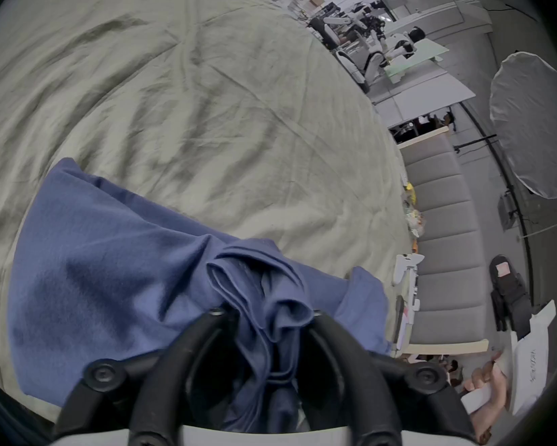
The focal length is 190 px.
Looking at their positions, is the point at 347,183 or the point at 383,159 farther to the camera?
the point at 383,159

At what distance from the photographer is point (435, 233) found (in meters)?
0.711

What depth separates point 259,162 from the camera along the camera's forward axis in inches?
7.02

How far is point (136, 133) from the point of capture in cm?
9.9

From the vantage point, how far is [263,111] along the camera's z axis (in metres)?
0.197

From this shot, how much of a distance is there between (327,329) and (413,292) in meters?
0.794

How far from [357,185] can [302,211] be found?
0.653ft

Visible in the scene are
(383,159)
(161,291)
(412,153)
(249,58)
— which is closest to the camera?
(161,291)

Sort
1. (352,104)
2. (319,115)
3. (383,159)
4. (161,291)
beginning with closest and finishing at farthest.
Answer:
(161,291), (319,115), (352,104), (383,159)

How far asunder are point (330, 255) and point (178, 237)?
0.188m

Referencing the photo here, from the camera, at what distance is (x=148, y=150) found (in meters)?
0.105

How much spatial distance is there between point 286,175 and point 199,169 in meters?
0.099

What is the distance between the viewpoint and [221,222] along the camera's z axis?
138 millimetres

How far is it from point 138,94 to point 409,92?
368.1 cm

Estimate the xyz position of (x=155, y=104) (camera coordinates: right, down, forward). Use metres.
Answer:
(-0.095, -0.093, 0.110)

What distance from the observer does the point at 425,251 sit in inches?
28.58

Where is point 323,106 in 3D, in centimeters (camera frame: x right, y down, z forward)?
(8.9, -22.2, 32.1)

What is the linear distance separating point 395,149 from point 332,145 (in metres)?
0.829

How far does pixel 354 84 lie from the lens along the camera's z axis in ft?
2.154

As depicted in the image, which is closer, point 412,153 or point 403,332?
point 403,332

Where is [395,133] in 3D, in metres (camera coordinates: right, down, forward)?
(2.461, -1.820, 3.250)

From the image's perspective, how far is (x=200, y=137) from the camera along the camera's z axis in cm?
13.7

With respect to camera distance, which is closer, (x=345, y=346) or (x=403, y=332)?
(x=345, y=346)
